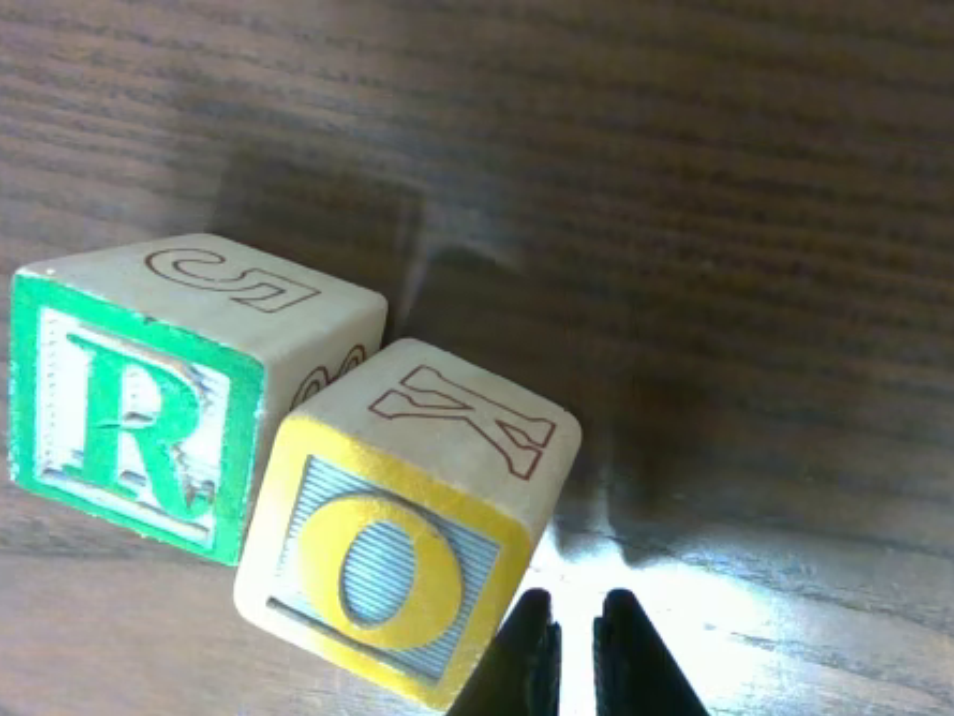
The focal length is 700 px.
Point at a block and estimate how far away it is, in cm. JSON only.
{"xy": [181, 333], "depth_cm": 7.2}
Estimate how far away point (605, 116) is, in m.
0.085
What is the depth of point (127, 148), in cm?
9.7
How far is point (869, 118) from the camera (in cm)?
8.0
